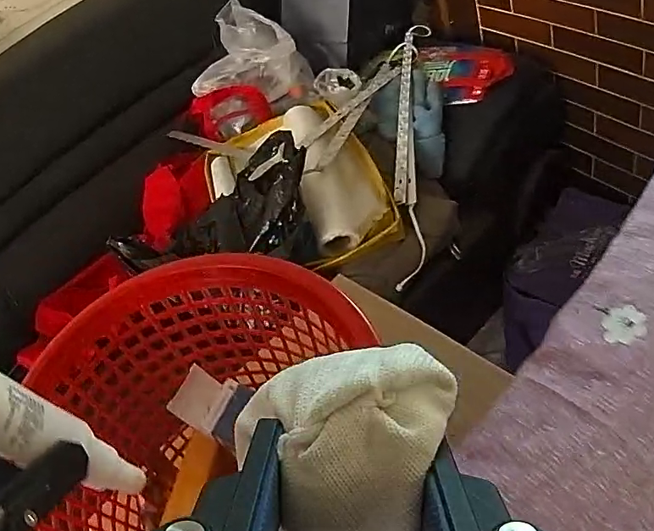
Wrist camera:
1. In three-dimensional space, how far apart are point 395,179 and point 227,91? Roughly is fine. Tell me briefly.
~370 mm
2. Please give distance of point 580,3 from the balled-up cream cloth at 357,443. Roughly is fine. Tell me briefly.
My estimate is 930 mm.
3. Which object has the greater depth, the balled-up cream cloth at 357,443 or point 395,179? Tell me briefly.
The more distant is point 395,179.
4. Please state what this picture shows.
The picture shows a gripper holding a cream knitted cloth item over a red plastic basket, with assorted household items on a dark seat behind it.
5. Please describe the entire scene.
A dark gripper holds a bunched, cream-coloured knitted item in front of a red perforated basket containing a few objects. Behind the basket, a black sofa-like seat is cluttered with plastic bags, a yellow container holding a white roll, and other items. A pinkish-purple cloth with a white flower lies to the right, and a brick-patterned surface is visible in the background.
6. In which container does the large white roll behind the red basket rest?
The white roll rests in a yellow container.
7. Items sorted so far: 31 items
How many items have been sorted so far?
So far, 31 items have been sorted.
